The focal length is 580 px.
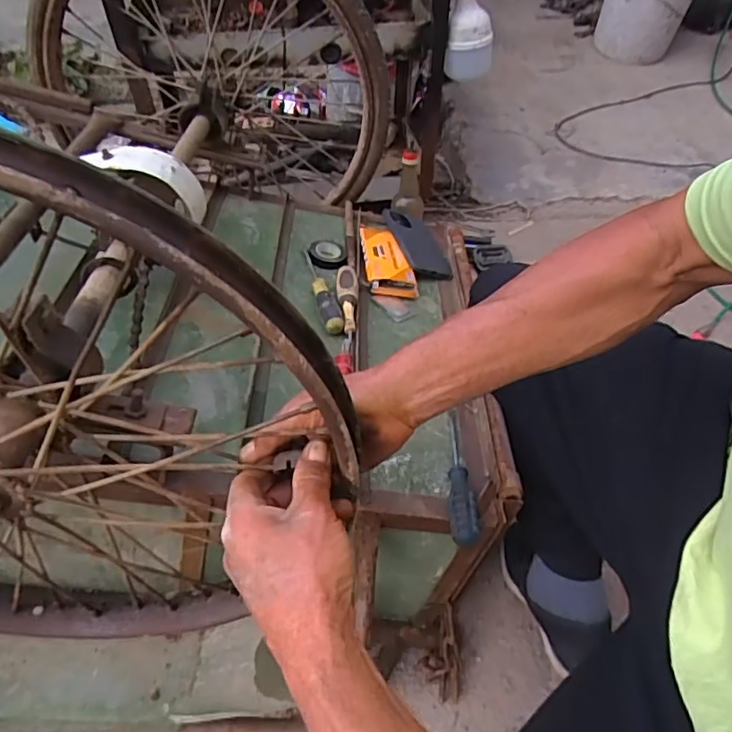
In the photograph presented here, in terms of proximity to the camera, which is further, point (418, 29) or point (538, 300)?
point (418, 29)

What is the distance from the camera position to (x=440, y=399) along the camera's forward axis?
44.4 centimetres

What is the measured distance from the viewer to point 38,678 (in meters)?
0.660

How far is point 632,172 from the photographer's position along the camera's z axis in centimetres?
178.4

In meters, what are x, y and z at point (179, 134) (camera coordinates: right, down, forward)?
(-0.293, -0.367, 0.898)

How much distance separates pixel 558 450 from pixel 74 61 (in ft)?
7.075

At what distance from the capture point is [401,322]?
84.5 centimetres

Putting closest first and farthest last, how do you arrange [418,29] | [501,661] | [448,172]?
[501,661]
[418,29]
[448,172]

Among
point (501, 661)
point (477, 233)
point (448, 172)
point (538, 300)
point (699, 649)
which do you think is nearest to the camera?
point (699, 649)

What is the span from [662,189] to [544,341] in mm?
1665

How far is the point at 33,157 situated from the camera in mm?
287

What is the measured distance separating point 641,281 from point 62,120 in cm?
89.0

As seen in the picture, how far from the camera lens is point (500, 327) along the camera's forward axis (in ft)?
1.422

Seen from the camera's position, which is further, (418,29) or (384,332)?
(418,29)

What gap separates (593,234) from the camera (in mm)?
432

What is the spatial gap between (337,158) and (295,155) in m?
0.124

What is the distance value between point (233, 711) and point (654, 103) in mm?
2355

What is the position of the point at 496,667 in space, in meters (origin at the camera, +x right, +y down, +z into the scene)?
(0.174, 0.394, 0.786)

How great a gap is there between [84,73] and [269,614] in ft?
7.396

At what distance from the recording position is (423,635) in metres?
0.786

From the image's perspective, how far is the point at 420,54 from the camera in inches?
50.31

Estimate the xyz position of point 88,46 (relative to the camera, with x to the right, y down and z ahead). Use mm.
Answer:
(-933, -1077, 1907)

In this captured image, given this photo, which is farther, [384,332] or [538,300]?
[384,332]
